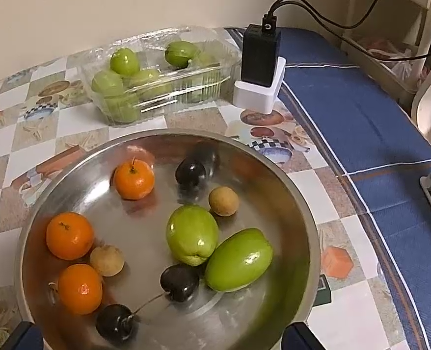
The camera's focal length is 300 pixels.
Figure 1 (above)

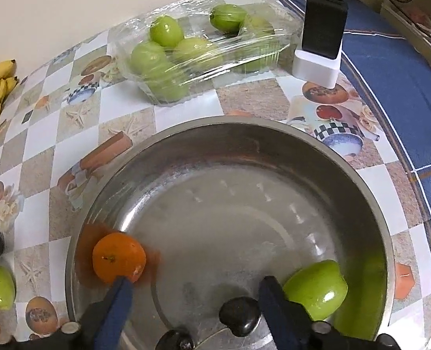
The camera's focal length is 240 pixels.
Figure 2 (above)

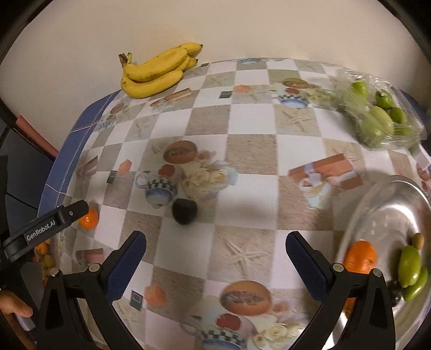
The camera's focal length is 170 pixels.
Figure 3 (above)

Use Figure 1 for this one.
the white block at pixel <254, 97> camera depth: 35.0 cm
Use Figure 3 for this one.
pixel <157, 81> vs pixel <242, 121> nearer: pixel <242, 121>
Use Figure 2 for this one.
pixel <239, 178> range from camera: 19.2 cm
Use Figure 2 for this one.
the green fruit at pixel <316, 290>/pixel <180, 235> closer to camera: the green fruit at pixel <316, 290>
